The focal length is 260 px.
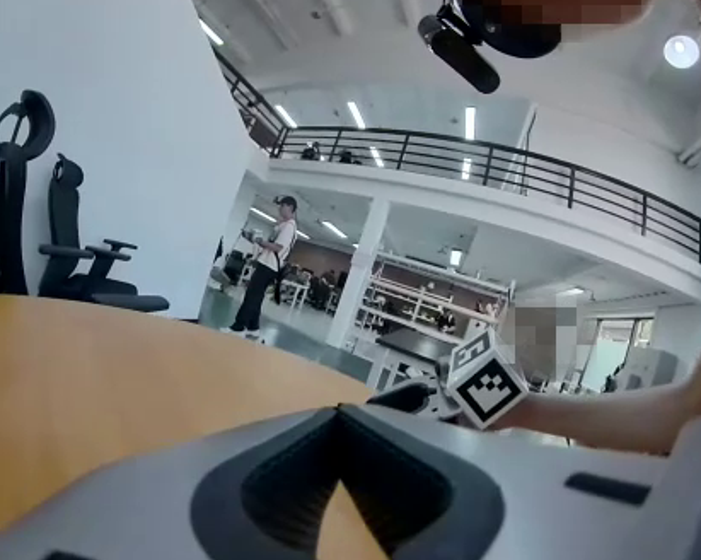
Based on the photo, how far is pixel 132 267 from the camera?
1672 millimetres

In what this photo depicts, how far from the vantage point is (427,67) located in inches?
157.67

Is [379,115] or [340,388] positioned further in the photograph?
[379,115]

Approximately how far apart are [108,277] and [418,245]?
5784 mm

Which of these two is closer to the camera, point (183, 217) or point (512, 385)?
point (512, 385)

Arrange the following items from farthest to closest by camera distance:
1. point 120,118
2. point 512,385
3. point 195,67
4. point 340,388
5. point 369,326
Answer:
point 369,326, point 195,67, point 120,118, point 340,388, point 512,385

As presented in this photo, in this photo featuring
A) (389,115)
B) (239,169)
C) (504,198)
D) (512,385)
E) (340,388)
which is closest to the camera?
(512,385)

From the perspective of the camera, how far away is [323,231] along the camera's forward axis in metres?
7.07

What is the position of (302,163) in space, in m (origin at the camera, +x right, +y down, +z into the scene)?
(-0.852, -2.125, 4.372)

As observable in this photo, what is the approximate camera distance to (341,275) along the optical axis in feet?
22.56

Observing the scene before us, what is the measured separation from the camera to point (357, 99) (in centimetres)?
559.0

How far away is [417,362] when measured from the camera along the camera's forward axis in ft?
4.54

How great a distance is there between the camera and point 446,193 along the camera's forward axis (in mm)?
3601

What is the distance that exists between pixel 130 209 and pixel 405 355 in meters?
2.20

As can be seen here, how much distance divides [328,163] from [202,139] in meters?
2.55

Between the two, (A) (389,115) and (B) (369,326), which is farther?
(A) (389,115)

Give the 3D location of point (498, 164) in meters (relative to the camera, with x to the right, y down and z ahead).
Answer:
(2.604, -2.005, 3.961)

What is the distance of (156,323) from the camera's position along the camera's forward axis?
52.9 centimetres

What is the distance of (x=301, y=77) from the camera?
4.88 metres

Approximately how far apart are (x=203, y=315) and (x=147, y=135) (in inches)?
88.50

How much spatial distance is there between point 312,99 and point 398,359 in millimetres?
6954

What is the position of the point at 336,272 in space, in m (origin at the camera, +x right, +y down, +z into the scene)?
(-0.383, -0.216, 7.223)

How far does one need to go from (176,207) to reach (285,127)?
3.83 m
